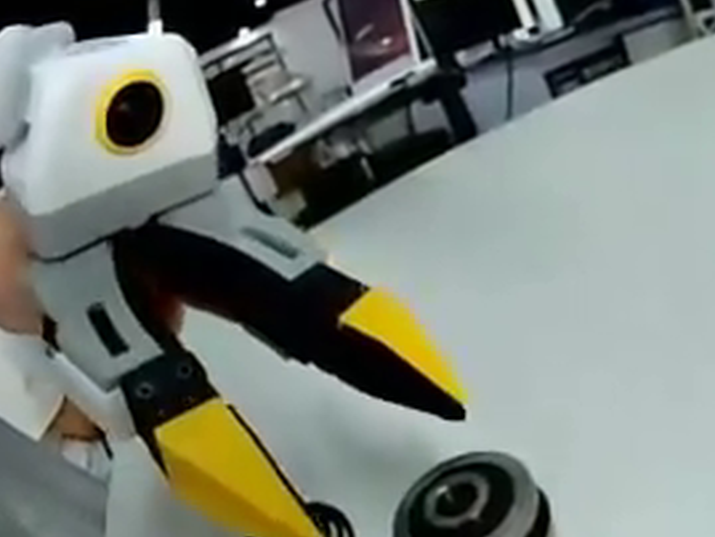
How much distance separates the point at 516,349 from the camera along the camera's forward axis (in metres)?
0.230

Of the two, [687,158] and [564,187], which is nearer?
[687,158]

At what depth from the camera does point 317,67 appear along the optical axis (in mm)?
4608

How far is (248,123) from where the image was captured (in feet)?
12.433

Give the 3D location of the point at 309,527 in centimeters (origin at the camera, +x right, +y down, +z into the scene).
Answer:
(-1.4, 6.3, 12.9)

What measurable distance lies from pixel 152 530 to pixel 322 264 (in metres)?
0.164

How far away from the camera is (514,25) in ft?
8.489

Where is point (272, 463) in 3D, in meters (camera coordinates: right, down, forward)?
(-0.023, 0.049, 0.137)

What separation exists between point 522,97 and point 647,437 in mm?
2139

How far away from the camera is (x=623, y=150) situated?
16.33 inches

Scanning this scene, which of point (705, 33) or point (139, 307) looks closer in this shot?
point (139, 307)

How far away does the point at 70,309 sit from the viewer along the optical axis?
0.162 metres

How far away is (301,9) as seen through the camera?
456.0cm

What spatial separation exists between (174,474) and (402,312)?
0.286ft

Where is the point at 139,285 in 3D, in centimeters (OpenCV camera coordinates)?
(-7.9, 0.5, 19.0)

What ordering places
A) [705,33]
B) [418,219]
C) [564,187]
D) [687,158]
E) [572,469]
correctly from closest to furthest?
[572,469], [687,158], [564,187], [418,219], [705,33]

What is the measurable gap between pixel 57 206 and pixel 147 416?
7.7cm

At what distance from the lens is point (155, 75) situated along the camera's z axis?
7.01 inches

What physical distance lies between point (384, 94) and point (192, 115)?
553 mm

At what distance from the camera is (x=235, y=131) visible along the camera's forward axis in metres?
3.666

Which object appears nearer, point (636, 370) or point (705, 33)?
point (636, 370)

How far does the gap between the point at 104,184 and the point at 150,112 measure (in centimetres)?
2.9

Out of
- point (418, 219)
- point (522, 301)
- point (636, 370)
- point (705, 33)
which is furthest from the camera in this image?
point (705, 33)
